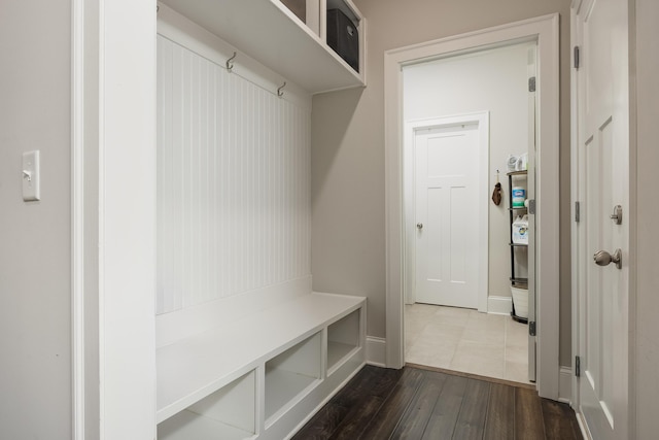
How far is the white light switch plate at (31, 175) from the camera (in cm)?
82.3
